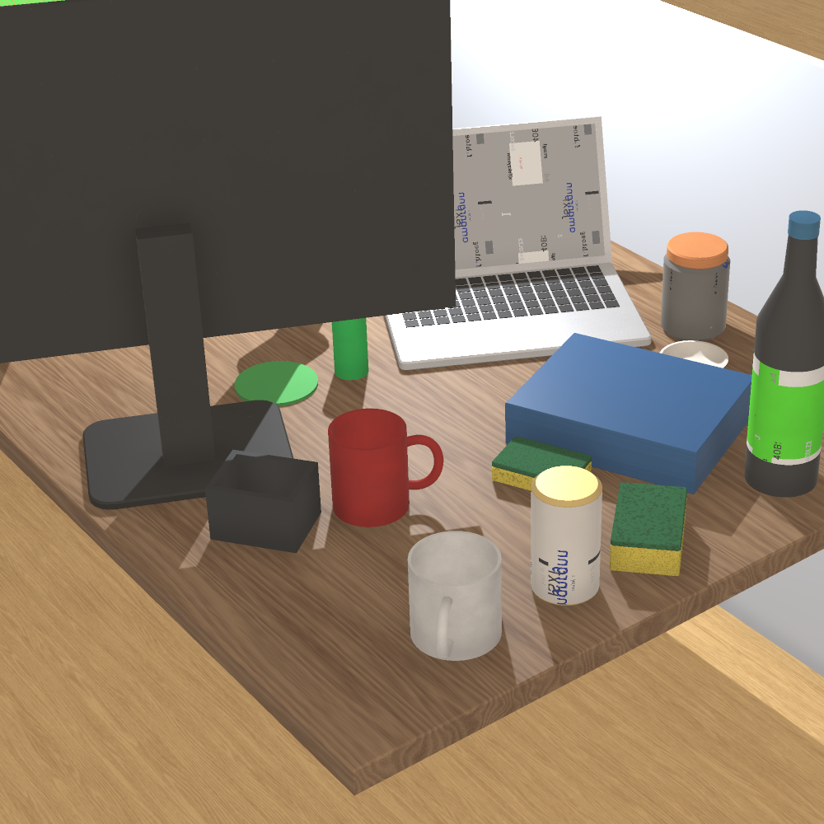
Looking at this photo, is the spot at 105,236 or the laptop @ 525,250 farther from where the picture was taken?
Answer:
laptop @ 525,250
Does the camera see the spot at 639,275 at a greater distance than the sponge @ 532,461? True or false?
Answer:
true
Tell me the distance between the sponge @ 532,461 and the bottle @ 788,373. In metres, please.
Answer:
0.28
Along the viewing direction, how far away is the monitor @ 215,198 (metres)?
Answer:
1.83
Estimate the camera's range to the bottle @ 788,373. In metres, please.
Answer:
1.81
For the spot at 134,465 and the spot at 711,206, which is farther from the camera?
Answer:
spot at 711,206
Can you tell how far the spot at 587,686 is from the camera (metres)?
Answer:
2.64
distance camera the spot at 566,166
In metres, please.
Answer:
2.30
